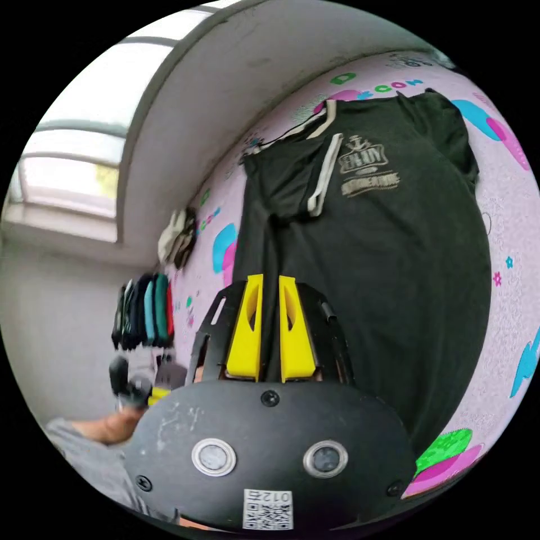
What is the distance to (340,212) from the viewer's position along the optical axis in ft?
0.740

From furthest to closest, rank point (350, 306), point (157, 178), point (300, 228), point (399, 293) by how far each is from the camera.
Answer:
point (157, 178)
point (300, 228)
point (350, 306)
point (399, 293)

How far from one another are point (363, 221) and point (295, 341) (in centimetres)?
20.9

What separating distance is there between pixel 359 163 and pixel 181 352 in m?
0.933

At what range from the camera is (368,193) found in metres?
0.194

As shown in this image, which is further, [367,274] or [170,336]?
[170,336]

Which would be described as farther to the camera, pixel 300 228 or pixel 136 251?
pixel 136 251

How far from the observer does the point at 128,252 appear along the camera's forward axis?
1270 mm

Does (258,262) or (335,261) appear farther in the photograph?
(258,262)

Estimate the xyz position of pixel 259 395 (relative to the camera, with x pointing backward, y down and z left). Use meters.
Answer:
(-0.044, 0.040, 0.003)

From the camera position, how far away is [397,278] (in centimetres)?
15.9

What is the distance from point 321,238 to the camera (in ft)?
0.801

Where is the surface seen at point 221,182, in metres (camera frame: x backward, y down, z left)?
(-0.590, -0.391, 0.195)

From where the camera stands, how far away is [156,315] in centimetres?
75.1

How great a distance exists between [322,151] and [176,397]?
389 millimetres

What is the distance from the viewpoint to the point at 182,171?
68.5cm

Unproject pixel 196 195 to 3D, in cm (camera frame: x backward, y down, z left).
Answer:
(-84.7, -48.8, 44.2)

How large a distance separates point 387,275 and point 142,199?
1.246 m

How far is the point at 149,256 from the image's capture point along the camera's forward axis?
1.448 metres

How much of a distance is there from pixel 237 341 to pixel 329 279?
7.48 inches

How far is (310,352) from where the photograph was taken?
0.065 meters

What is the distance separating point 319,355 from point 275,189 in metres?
0.342

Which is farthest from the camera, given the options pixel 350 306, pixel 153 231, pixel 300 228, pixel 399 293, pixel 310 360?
pixel 153 231
